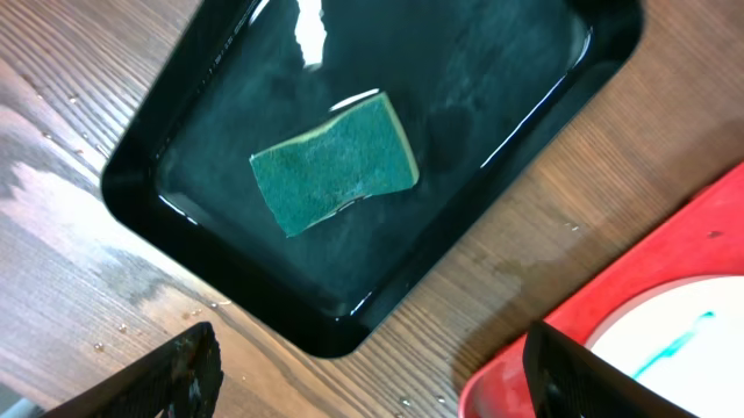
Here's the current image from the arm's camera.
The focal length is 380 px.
**Question:** For my lab report, what is the width of the sponge? I need it in meters.
**Answer:** 0.048 metres

**Question:** Depth of the sponge from the viewer? I need it in meters.
**Answer:** 0.220 metres

**Question:** Tell me the distance from the camera to the tray located at (489, 67). I need it in meters.
**Answer:** 0.227 metres

